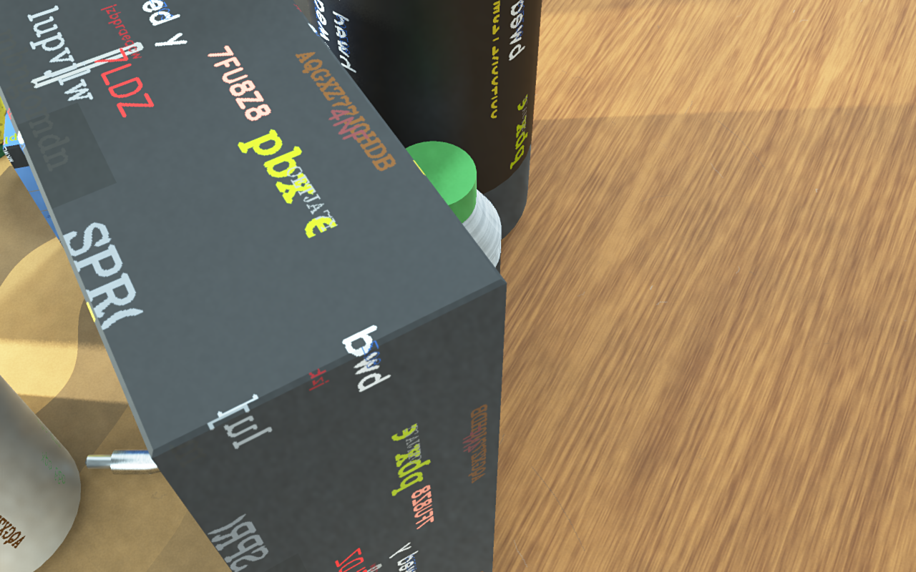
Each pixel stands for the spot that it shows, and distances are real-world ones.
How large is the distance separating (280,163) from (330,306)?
1.36 inches

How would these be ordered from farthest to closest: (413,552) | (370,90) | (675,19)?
1. (675,19)
2. (370,90)
3. (413,552)

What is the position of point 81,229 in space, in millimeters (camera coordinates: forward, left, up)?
(161, 67, 10)

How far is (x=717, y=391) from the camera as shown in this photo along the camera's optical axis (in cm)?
36.7

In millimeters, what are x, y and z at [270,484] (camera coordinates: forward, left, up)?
(162, 34, -36)

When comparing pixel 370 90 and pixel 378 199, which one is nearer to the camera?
pixel 378 199

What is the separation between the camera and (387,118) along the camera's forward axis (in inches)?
13.18

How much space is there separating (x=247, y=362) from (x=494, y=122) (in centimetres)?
22.0

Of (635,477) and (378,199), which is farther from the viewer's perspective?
(635,477)

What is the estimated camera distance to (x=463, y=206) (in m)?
0.301

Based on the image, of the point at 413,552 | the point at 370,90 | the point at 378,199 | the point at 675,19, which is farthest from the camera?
the point at 675,19

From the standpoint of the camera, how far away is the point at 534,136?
0.450 meters

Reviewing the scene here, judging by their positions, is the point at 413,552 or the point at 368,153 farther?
the point at 413,552

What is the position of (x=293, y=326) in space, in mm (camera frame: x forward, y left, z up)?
(148, 27, -7)

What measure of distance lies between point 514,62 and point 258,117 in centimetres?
17.1

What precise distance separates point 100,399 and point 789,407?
0.280 meters

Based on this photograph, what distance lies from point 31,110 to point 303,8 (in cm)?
35.2

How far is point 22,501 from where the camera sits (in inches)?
11.74

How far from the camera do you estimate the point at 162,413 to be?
5.49 inches

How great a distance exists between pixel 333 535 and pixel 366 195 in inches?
3.05

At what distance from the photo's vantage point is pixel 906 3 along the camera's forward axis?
19.84 inches

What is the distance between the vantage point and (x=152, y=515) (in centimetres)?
33.9

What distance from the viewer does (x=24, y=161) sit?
32.6 centimetres
